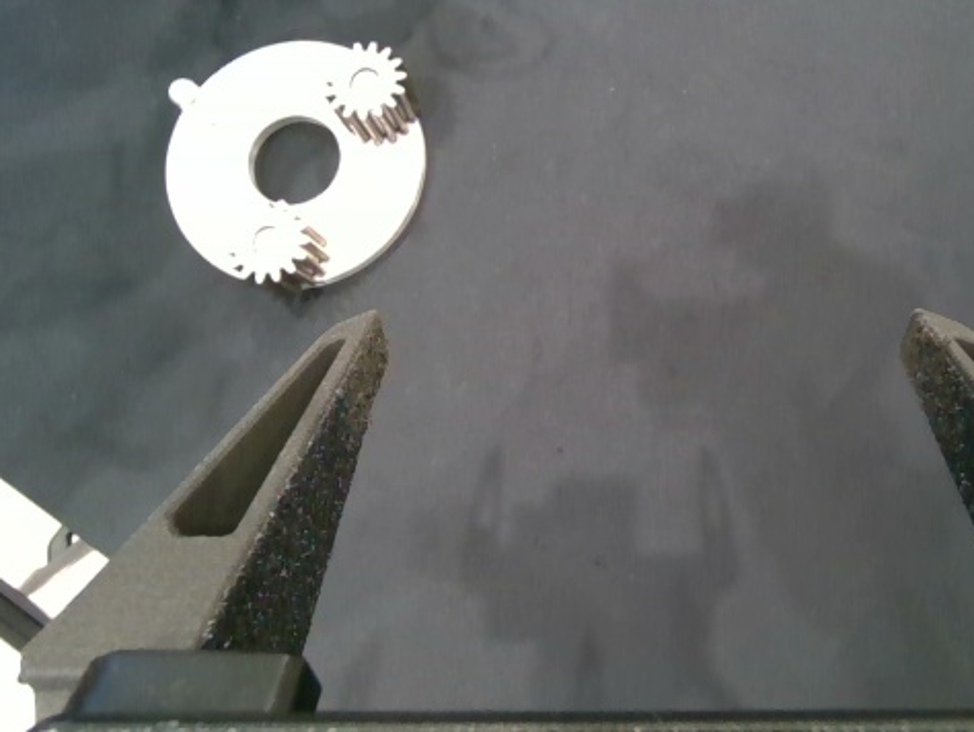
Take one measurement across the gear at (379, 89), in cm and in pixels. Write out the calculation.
Physical size ≈ 3.9 cm
Edges: (345, 123), (399, 70)
Size in pixels = √((399 − 345)² + (123 − 70)²) = 76 px
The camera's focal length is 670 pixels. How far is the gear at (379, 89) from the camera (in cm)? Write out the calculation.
Depth = focal length × physical size ÷ size in pixels = 670 × 3.9 ÷ 76 = 34.4 cm
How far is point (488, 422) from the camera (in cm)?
34.0
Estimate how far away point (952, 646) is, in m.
0.320
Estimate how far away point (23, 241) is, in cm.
35.8
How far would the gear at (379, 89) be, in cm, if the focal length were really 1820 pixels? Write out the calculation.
Depth = focal length × physical size ÷ size in pixels = 1820 × 3.9 ÷ 76 = 93.4 cm
